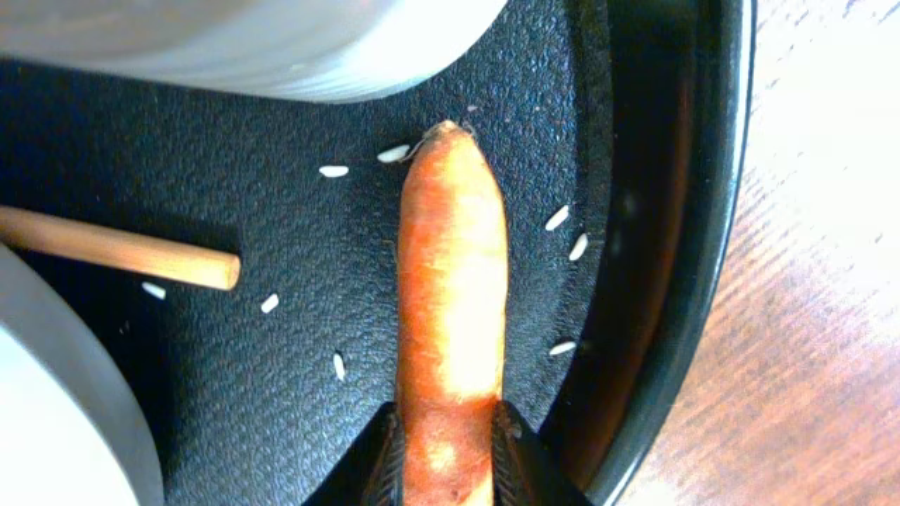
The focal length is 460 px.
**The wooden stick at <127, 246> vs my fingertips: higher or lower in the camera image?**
Higher.

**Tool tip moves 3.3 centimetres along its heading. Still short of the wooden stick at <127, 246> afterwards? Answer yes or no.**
No.

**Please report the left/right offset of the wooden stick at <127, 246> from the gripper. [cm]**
left: 7.1

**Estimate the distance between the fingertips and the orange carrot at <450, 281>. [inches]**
1.2

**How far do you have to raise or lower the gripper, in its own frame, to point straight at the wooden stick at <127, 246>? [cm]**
up: 2.9

